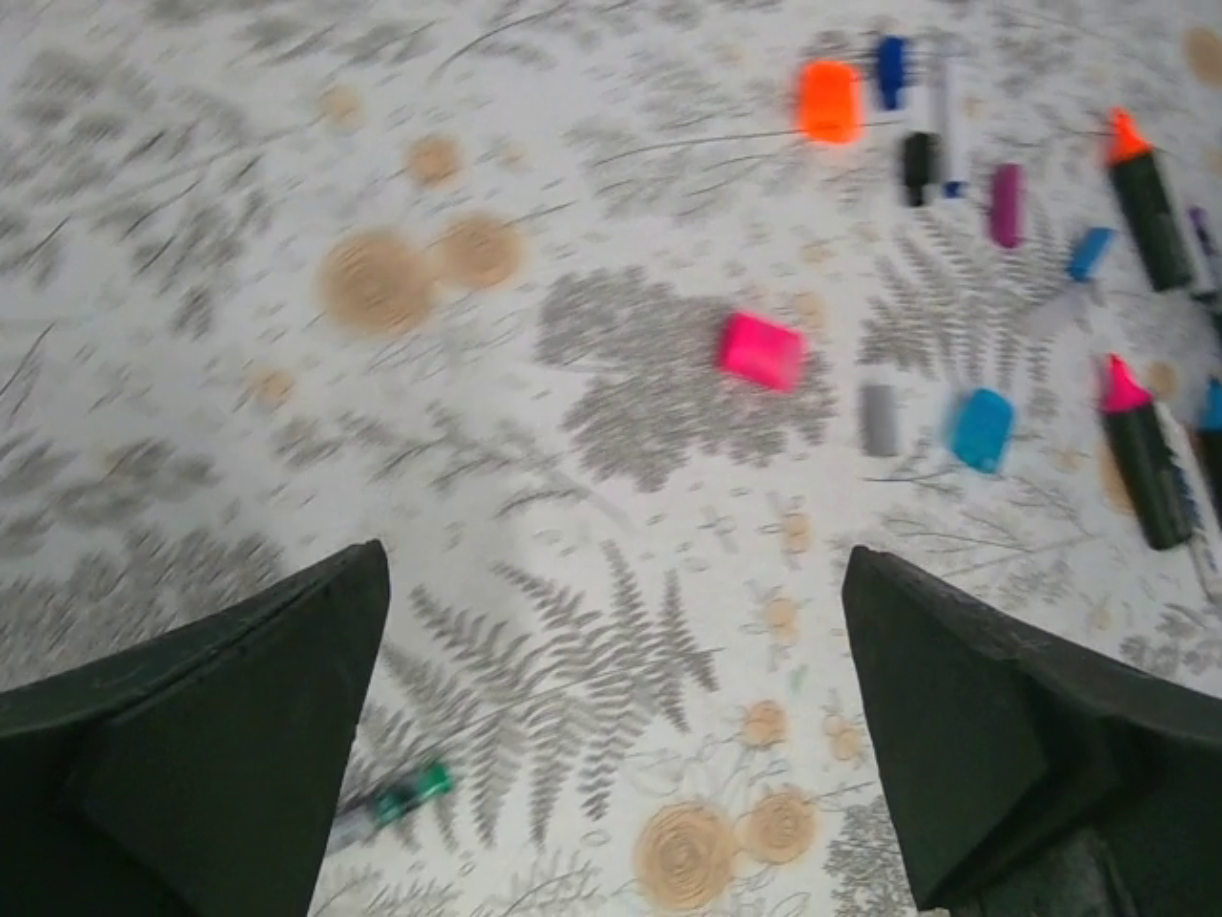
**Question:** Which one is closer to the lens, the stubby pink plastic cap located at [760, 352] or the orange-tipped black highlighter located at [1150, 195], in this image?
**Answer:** The stubby pink plastic cap is closer to the camera.

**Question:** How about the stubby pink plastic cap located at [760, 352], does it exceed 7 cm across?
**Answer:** Nope

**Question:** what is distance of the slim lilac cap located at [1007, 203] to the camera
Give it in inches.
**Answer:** Around 15.5 in.

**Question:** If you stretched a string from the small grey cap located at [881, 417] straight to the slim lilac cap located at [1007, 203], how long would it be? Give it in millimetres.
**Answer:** ~135 mm

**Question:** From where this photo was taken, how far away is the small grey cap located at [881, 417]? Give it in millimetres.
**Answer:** The camera is 355 mm from the small grey cap located at [881, 417].

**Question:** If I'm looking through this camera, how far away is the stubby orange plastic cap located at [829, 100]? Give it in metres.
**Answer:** Around 0.366 m.

